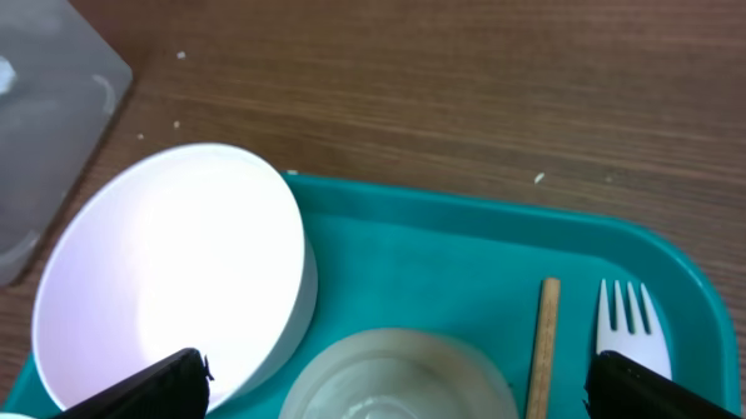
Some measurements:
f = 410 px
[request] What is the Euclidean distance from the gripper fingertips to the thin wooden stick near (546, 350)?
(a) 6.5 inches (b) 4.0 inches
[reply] b
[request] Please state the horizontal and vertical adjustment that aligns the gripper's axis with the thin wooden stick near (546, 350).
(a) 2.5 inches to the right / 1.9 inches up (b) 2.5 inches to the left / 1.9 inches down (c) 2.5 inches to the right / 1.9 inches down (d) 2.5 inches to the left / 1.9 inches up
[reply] c
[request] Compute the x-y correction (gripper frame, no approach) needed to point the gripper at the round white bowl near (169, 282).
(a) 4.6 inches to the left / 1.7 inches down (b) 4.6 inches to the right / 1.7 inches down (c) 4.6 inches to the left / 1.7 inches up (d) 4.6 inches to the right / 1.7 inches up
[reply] a
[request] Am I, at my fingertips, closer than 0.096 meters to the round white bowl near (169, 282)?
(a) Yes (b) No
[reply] b
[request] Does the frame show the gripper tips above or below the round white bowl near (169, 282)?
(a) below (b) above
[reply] a
